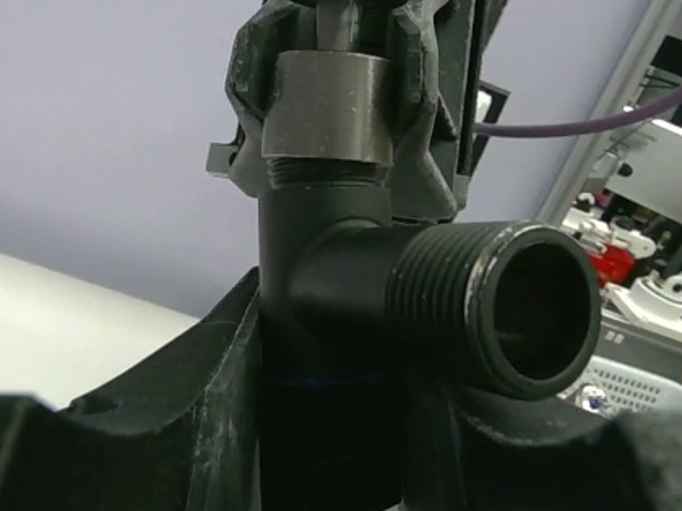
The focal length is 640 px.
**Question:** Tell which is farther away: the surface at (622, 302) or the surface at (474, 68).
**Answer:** The surface at (622, 302) is further away.

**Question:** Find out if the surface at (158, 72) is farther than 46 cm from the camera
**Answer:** Yes.

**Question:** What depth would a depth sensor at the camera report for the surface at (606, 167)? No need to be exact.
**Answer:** I'd say 105 cm.

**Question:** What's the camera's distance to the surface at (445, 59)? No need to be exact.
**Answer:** 18 cm, roughly.

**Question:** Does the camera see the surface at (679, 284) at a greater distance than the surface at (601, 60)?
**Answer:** Yes.

